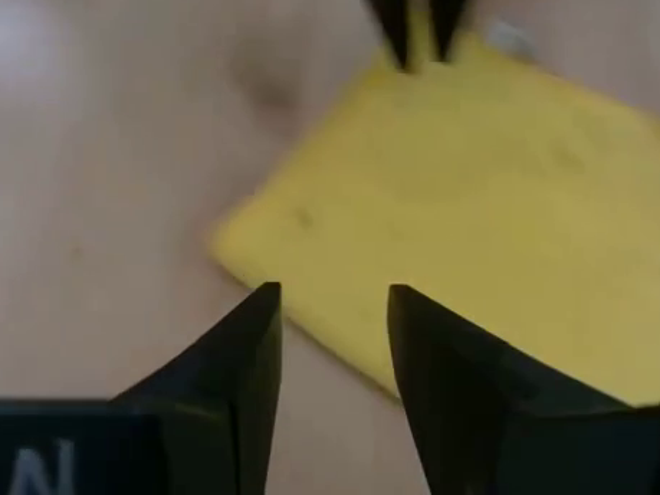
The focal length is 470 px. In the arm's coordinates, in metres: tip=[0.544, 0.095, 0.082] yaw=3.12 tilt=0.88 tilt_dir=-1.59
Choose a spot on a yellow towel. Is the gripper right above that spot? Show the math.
Yellow towel: pixel (483, 186)
Going straight down, the gripper lands at: (320, 391)
Offset right in the image ≈ 0.081 m
Offset up in the image ≈ 0.095 m
Image right, in the arm's axes = (cos(yaw), sin(yaw)) = (cos(3.12), sin(3.12)) = (-1.000, 0.022)
Image up, in the arm's axes = (-sin(yaw), cos(yaw)) = (-0.022, -1.000)
Move = offset right × image right + offset up × image up = 0.081 × (-1.000, 0.022) + 0.095 × (-0.022, -1.000) = (-0.083, -0.093) m
Target = tip + move = (0.544, 0.095) + (-0.083, -0.093) = (0.461, 0.002) m
Distance to move = √((-0.083)² + (-0.093)²) = 0.125 m
Lined up (within 0.02 m)? 0.125 ≥ 0.02, so no
